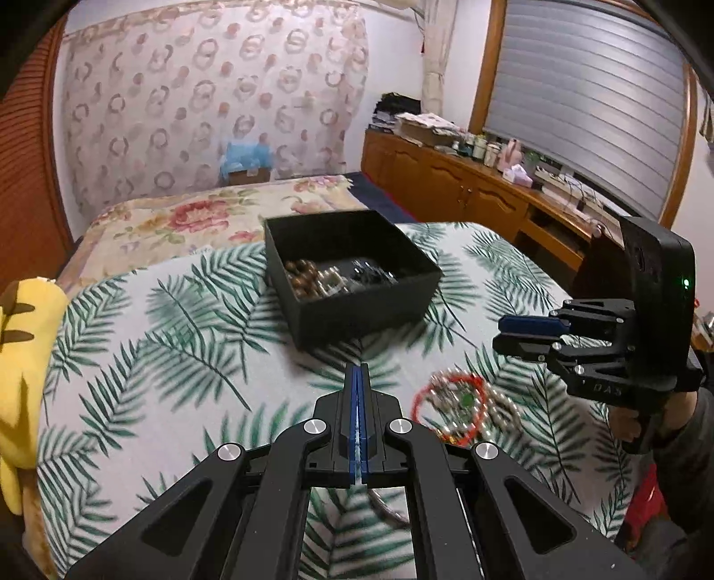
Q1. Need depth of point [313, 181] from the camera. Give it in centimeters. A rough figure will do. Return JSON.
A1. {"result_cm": 131}

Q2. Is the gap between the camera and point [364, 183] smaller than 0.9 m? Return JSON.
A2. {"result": false}

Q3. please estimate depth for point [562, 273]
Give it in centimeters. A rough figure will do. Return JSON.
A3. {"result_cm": 118}

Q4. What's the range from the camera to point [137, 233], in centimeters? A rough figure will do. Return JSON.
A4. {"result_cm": 78}

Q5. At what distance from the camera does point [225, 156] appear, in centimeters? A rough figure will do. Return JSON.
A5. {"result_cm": 161}

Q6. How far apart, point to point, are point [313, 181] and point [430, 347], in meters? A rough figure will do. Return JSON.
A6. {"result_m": 1.29}

